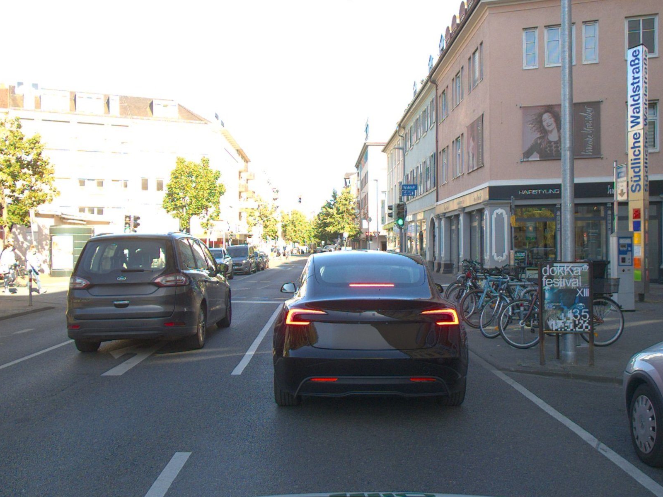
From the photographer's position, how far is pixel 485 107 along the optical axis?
28092 millimetres

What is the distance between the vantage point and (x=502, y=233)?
26981 millimetres

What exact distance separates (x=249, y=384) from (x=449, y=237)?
101 feet

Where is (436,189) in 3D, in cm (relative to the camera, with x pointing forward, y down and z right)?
(3987, -339, 629)

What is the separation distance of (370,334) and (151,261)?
19.1 feet

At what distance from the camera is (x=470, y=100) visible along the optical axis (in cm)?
3093

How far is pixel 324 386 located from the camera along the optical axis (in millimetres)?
5693

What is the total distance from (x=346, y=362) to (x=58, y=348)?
6.76m

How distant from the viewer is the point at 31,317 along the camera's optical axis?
662 inches

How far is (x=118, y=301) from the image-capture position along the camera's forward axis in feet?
29.6

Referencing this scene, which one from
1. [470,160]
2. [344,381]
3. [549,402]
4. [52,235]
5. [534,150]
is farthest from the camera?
[52,235]

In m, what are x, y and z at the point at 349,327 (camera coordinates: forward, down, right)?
(5.63, 0.64, 0.15)

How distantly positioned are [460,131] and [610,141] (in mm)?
8615

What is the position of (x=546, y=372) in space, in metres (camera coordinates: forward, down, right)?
(8.10, 1.44, 2.62)

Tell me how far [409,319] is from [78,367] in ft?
17.2

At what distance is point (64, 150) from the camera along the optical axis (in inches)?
3082

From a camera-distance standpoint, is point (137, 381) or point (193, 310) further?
point (193, 310)

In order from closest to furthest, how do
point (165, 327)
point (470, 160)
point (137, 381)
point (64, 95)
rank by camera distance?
point (137, 381), point (165, 327), point (470, 160), point (64, 95)

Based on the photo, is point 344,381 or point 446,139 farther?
point 446,139

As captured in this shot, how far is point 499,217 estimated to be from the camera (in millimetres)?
27029

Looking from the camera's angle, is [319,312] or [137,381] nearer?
[319,312]

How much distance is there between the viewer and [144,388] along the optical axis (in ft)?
24.1

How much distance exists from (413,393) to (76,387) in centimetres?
405
